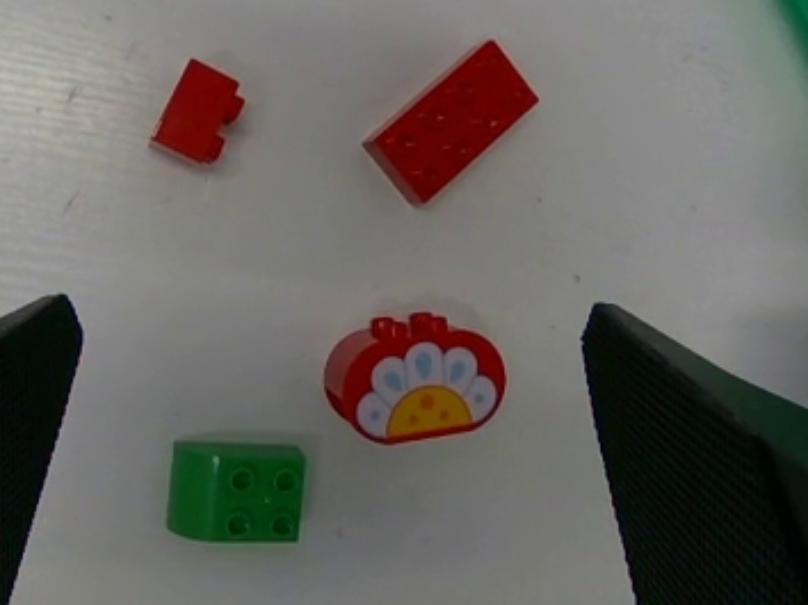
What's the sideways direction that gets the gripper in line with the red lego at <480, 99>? right
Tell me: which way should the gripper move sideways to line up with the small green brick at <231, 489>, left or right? left
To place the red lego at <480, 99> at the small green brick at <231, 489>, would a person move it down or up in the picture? down
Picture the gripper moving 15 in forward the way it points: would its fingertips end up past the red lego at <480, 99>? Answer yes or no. yes
